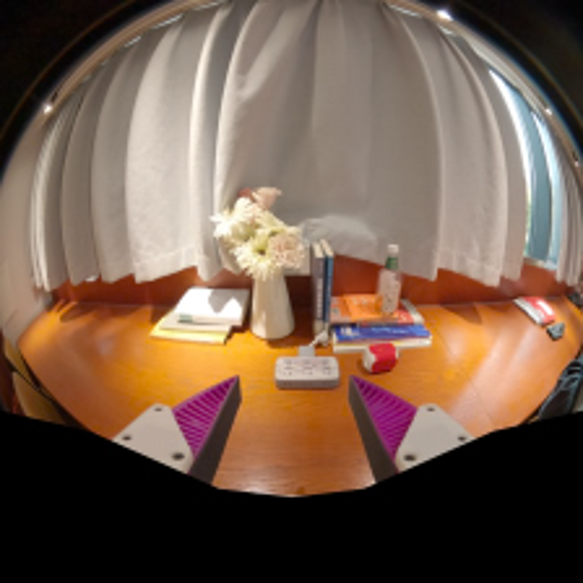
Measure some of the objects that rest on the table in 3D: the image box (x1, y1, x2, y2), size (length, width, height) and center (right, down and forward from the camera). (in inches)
red and white packet: [362, 344, 398, 372], [3.2, 1.6, 2.3], [8.2, 6.4, 19.3] in

